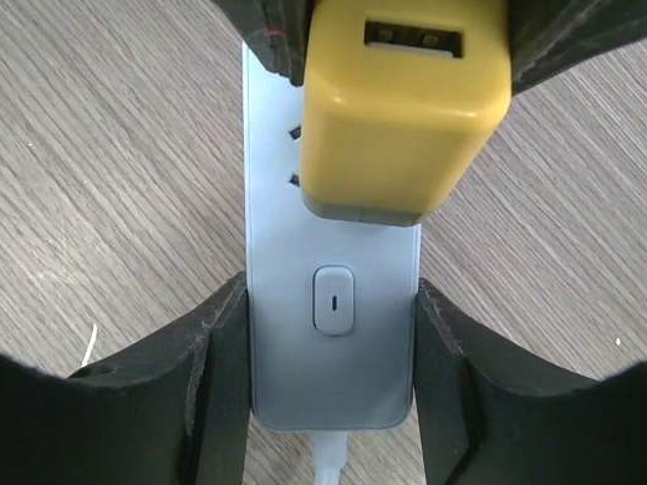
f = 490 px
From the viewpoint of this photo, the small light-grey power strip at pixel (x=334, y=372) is 12.8 cm away.
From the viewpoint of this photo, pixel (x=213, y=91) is 18.7 cm away.
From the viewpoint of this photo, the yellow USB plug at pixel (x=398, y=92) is 5.7 cm away.
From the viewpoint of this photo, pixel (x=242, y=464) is 11.7 cm away.
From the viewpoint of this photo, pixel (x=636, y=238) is 20.3 cm away.
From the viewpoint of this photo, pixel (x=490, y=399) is 6.2 cm away.
